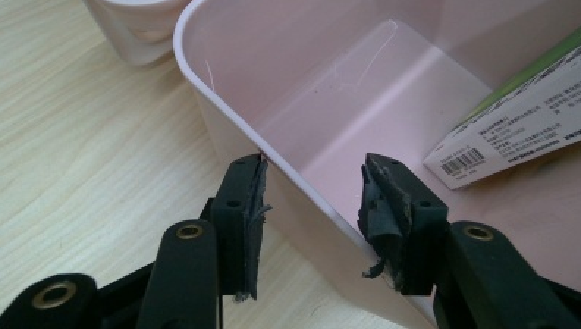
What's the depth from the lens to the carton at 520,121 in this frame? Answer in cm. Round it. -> Roughly 16 cm.
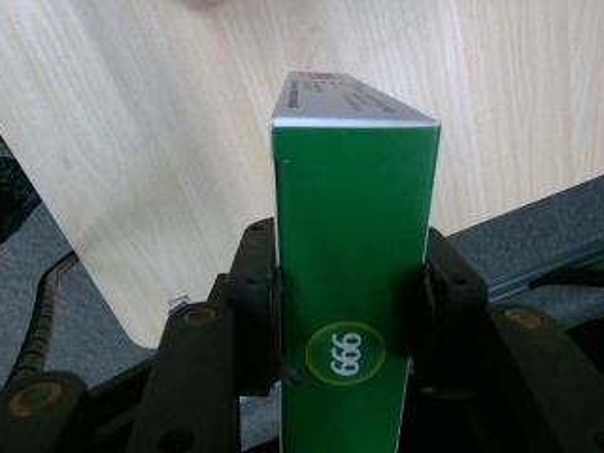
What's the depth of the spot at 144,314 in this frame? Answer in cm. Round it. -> Roughly 39 cm.
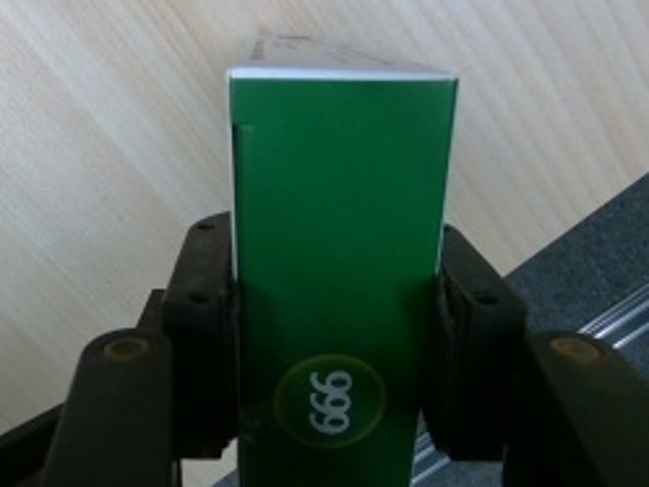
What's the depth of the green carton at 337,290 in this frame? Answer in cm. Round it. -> Roughly 8 cm.
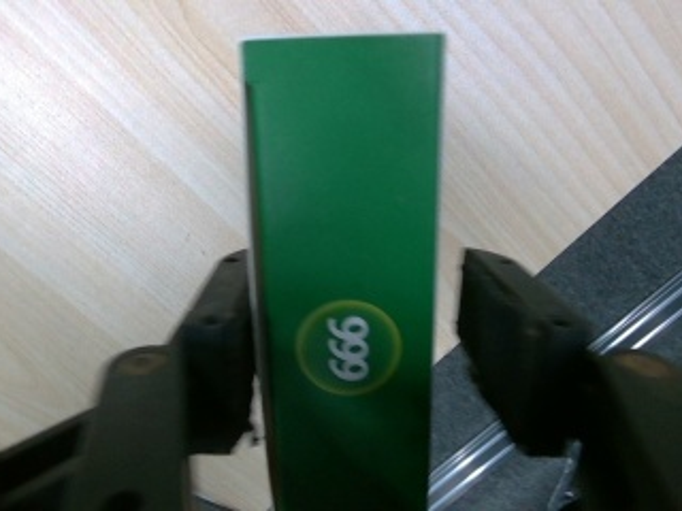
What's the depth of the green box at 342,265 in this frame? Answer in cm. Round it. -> Roughly 8 cm.
